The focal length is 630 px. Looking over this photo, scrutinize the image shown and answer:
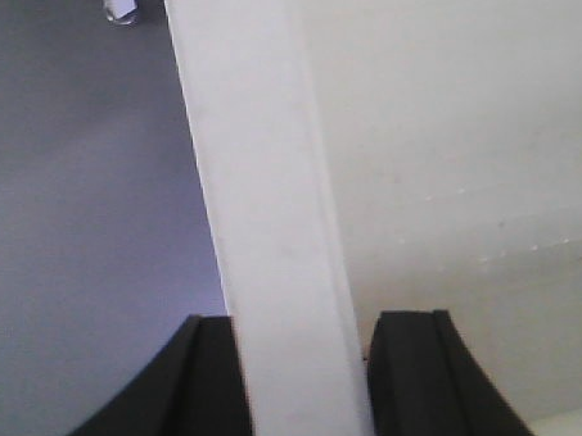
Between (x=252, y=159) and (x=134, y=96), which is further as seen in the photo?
(x=134, y=96)

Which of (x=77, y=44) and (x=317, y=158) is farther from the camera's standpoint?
(x=77, y=44)

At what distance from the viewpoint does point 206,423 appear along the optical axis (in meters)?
0.087

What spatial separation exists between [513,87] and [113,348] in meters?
1.058

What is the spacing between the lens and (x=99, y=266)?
1.217 metres

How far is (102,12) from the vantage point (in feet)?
4.101

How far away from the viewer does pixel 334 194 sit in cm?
29.6

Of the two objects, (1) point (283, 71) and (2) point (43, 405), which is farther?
(2) point (43, 405)

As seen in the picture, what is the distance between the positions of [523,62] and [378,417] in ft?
0.853

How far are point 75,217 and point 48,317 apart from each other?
191mm

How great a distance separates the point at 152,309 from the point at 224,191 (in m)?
1.163

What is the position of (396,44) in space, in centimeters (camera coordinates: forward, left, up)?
(29.8, -5.0, 8.3)

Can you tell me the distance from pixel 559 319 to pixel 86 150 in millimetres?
1069

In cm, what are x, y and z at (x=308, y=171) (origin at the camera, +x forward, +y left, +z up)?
(10.5, -0.3, 0.8)

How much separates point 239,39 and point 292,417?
0.063 metres

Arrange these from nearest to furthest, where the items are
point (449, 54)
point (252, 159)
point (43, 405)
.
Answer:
1. point (252, 159)
2. point (449, 54)
3. point (43, 405)

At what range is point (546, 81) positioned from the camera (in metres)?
0.310

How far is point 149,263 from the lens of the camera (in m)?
1.225

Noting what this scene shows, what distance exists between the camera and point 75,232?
1.218m

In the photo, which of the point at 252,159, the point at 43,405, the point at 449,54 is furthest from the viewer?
the point at 43,405

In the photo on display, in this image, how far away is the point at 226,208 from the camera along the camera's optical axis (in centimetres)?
10.4

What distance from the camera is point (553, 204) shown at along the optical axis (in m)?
0.315

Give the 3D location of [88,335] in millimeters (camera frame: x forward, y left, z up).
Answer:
(1214, 379, -219)
